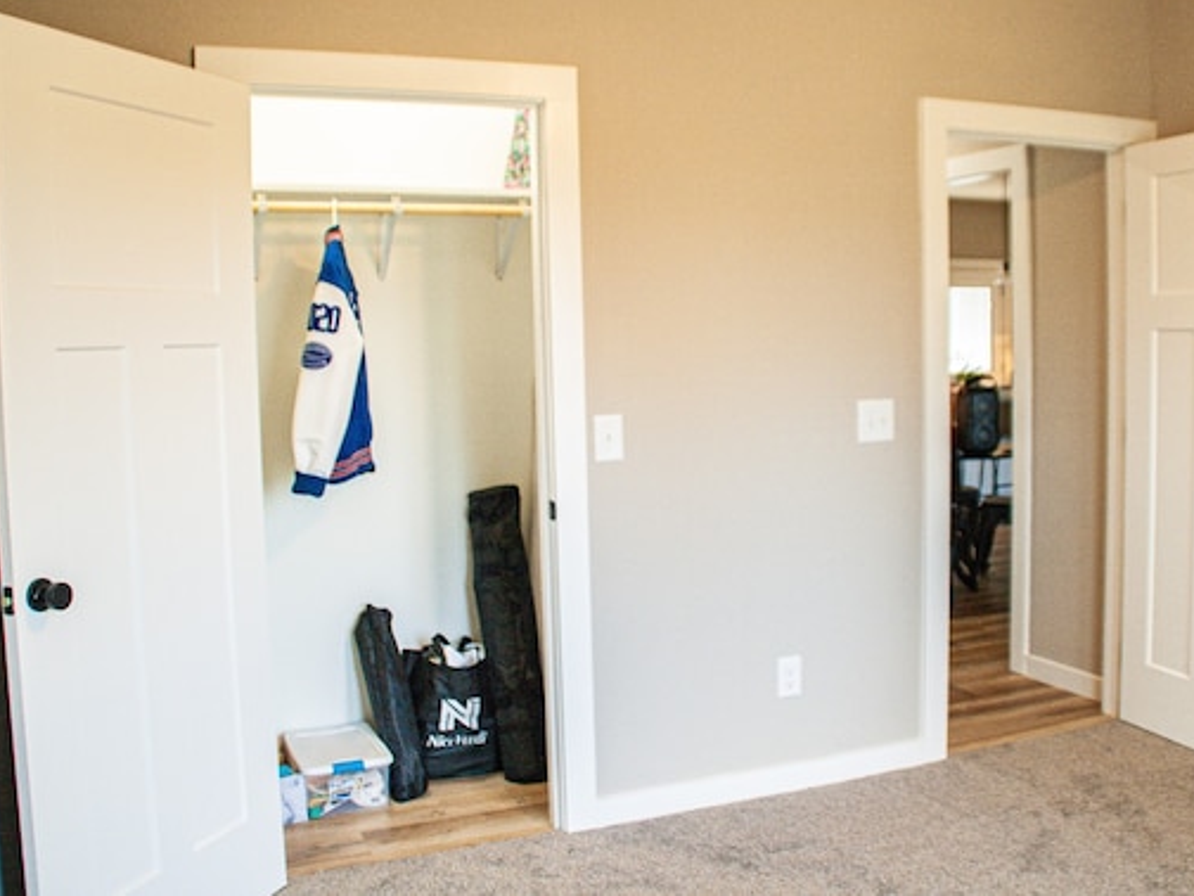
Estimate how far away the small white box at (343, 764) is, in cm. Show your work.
Edges: (293, 772), (392, 755)
Actual size ≈ 30.0 cm
Size in pixels = √((392 − 293)² + (772 − 755)²) = 100 px
Focal length ≈ 1020 px
Distance = focal length × actual size ÷ size in pixels = 1020 × 30.0 ÷ 100 = 306.0 cm
